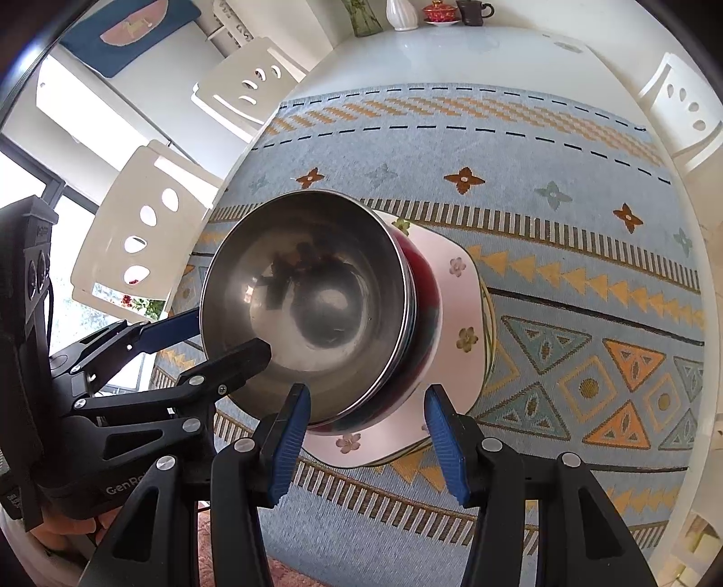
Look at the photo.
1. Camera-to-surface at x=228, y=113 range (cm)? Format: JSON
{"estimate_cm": 50.2}
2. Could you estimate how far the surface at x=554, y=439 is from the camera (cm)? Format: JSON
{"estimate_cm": 13.9}
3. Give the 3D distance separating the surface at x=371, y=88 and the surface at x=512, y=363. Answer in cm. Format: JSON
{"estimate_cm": 44.6}
